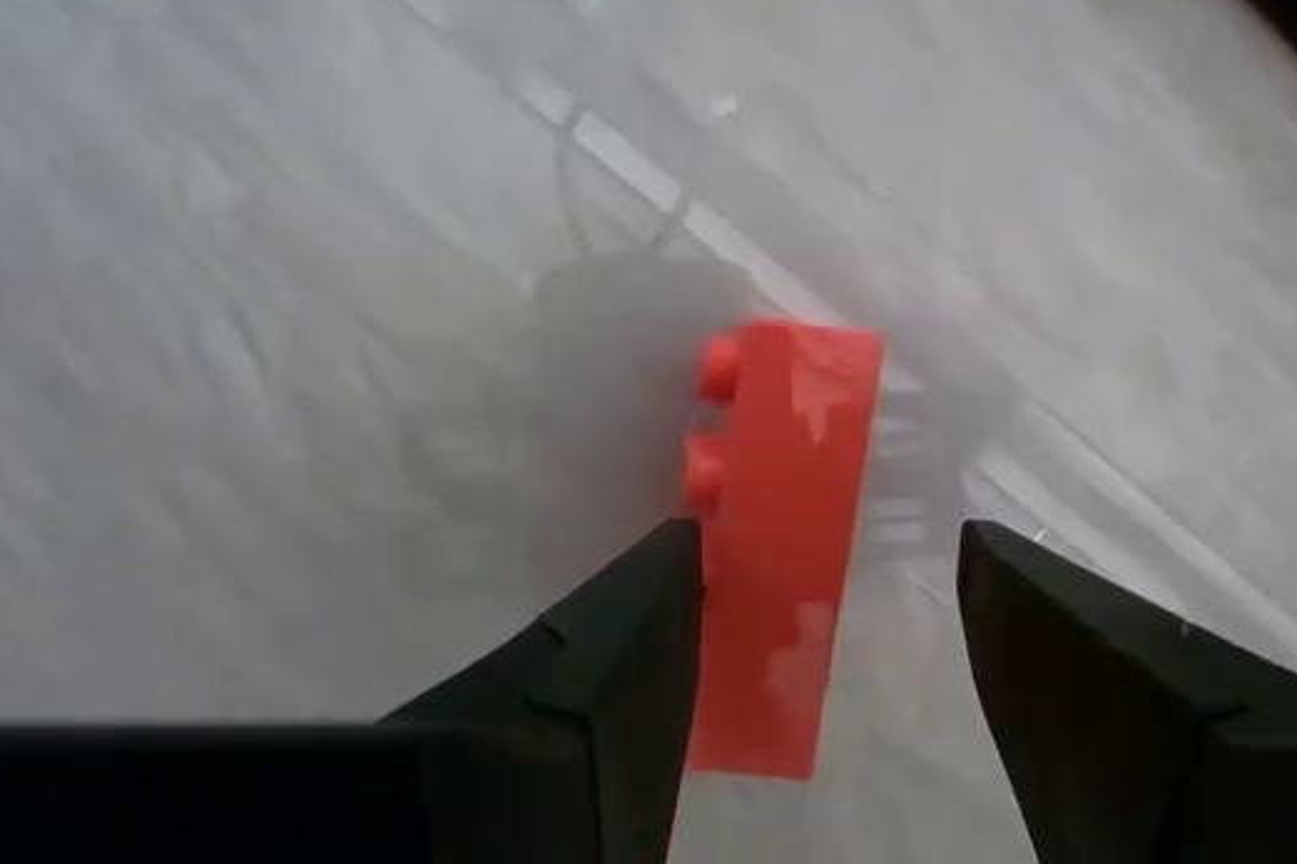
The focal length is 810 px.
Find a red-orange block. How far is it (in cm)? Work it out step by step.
Location: (792, 374)
Opposite edges: (723, 770), (798, 323)
Apparent span = sqrt((798 - 723)^2 + (770 - 323)^2) = 453 px
Actual span: about 6.1 cm
Distance = focal length * actual span / apparent span = 810 * 6.1 / 453 = 10.9 cm
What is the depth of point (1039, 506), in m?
0.152
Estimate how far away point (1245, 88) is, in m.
0.148
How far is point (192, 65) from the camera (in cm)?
12.9
